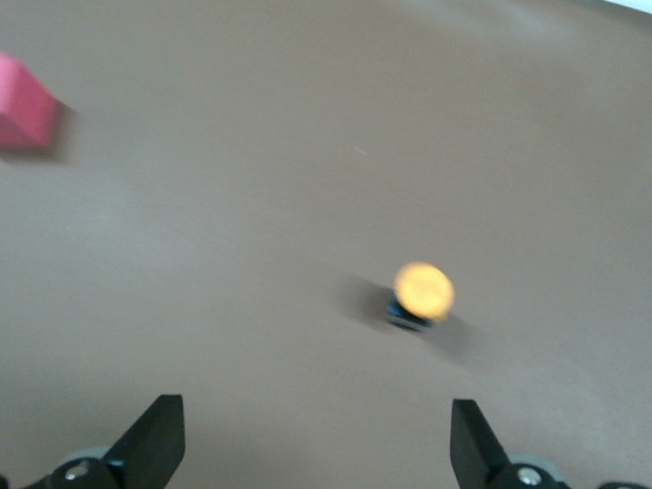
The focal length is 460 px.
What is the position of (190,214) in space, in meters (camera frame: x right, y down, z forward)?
(-0.127, -0.028, 0.436)

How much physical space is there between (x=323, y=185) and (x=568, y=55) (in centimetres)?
29.7

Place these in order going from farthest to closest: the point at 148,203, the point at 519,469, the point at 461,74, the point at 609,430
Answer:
the point at 461,74
the point at 148,203
the point at 609,430
the point at 519,469

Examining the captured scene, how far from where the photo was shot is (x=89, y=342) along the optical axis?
0.40m

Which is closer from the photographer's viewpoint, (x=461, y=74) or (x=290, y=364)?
(x=290, y=364)

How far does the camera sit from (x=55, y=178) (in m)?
0.46

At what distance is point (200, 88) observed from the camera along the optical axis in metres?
0.48

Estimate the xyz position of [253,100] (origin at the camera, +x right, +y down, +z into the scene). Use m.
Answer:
(-0.074, -0.148, 0.474)

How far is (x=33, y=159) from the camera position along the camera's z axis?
463mm

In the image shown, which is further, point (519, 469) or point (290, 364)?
point (290, 364)

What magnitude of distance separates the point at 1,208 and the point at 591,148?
575 millimetres

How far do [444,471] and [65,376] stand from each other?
1.068 ft

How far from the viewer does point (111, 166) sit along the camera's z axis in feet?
1.50

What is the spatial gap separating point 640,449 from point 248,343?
33.2 cm

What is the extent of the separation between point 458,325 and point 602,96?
285mm

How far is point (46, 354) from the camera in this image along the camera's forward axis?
0.40 m

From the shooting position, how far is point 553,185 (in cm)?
42.6

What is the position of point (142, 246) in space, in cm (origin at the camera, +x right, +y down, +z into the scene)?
(-16.9, 0.2, 42.8)

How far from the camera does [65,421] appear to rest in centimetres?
38.1

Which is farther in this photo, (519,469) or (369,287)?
(369,287)

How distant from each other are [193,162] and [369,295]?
0.22 meters

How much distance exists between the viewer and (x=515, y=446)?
0.36 m

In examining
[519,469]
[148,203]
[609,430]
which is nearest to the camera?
[519,469]
